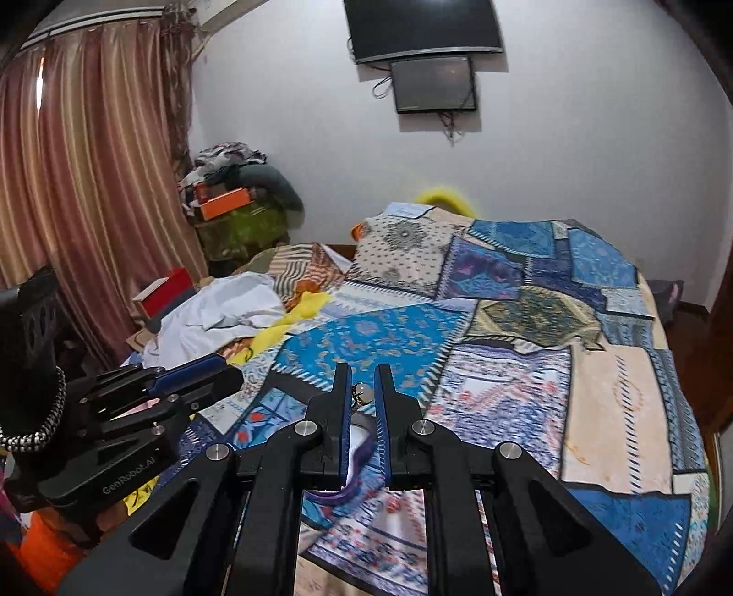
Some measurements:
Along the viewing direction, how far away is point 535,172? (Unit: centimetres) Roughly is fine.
Depth: 109 cm.
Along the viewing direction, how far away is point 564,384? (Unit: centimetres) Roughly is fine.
Depth: 24 cm.
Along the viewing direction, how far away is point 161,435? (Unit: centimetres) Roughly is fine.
Depth: 10 cm.
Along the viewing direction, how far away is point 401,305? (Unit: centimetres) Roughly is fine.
Depth: 59 cm.
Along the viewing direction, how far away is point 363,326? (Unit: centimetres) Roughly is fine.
Depth: 43 cm.
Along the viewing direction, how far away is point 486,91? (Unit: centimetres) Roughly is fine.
Depth: 96 cm.
